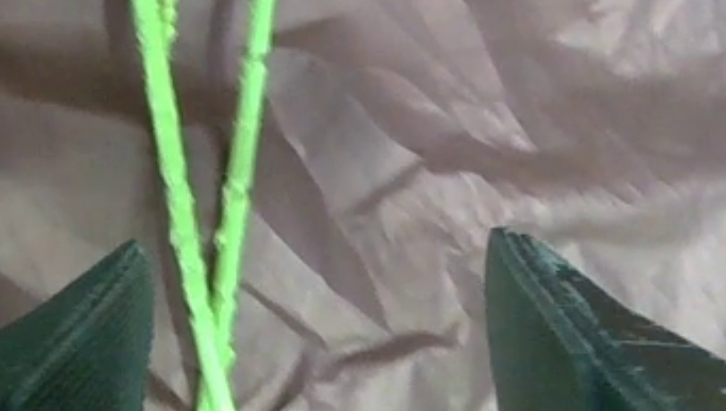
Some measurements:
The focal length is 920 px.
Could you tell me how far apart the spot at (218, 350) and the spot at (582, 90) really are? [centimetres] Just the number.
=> 10.7
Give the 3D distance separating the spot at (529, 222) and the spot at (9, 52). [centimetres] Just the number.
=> 12.5
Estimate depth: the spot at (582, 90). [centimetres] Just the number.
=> 22.6
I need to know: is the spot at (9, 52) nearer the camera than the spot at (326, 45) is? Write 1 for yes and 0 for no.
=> 1
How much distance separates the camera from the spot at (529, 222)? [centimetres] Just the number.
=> 22.5
